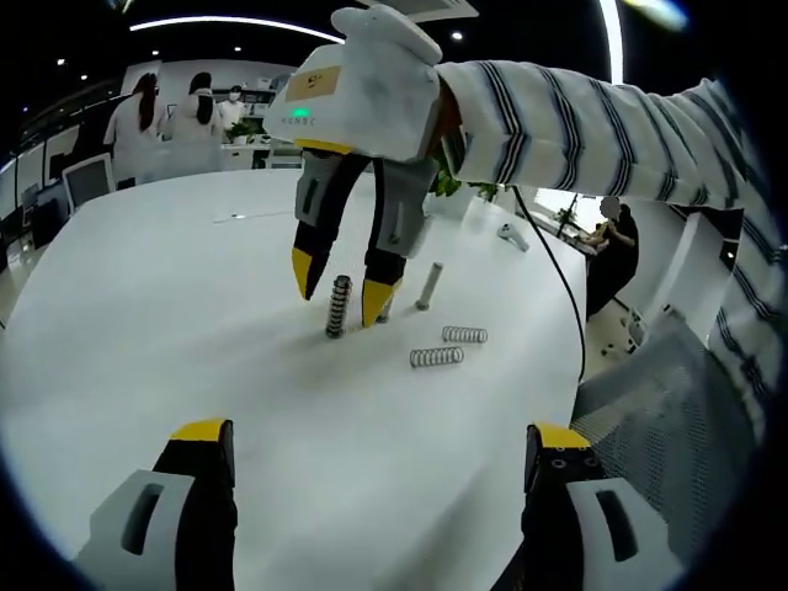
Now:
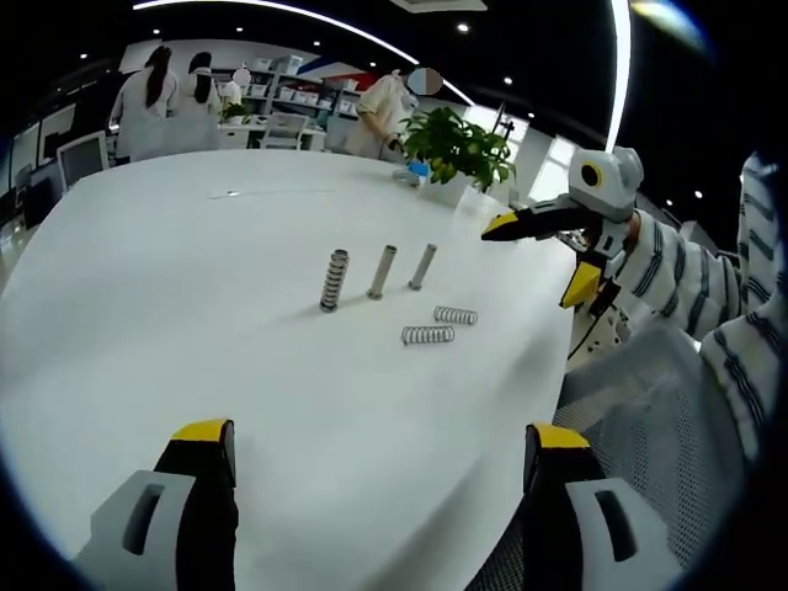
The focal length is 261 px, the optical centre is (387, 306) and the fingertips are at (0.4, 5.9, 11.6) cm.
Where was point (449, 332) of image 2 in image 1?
[458, 352]
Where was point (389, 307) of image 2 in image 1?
[396, 329]
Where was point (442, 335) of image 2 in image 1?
[451, 356]
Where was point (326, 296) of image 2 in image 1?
[331, 322]
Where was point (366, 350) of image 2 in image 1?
[372, 376]
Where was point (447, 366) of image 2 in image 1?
[455, 386]
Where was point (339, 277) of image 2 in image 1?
[343, 303]
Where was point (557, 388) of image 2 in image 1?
[571, 399]
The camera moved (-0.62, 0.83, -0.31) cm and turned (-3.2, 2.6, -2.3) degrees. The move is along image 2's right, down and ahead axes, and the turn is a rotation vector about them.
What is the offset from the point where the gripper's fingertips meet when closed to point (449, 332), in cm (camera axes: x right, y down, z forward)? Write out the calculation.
Same point in image 1: (458, 352)
Lens distortion: small
Without the rotation = (458, 352) rotated by (3.2, -2.6, 2.3) degrees = (443, 339)
Disparity in y = 339 - 332 = 7 px, too small to triangulate
Estimated depth ≈ 25.5 cm
Right of the camera ≈ 6.2 cm
Down from the camera ≈ 2.6 cm
From the fingertips = (right, down, depth) - fingertips = (6.2, 2.6, 25.5) - (0.4, 5.9, 11.6) = (5.8, -3.3, 13.9) cm
If I closed now, would that point be between the fingertips? no
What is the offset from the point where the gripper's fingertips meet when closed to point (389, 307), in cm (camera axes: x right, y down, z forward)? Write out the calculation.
Same point in image 1: (396, 329)
Lens distortion: small
Without the rotation = (396, 329) rotated by (3.2, -2.6, 2.3) degrees = (384, 314)
Disparity in y = 314 - 307 = 7 px, too small to triangulate
Estimated depth ≈ 27.1 cm
Right of the camera = (x - centre x) · depth / focal length = (389 - 387) · 27.1 / 261 = 0.2 cm
Down from the camera = (y - centre y) · depth / focal length = (307 - 306) · 27.1 / 261 = 0.1 cm
From the fingertips = (right, down, depth) - fingertips = (0.2, 0.1, 27.1) - (0.4, 5.9, 11.6) = (-0.2, -5.8, 15.5) cm
If I closed now, would that point be between the fingertips? no
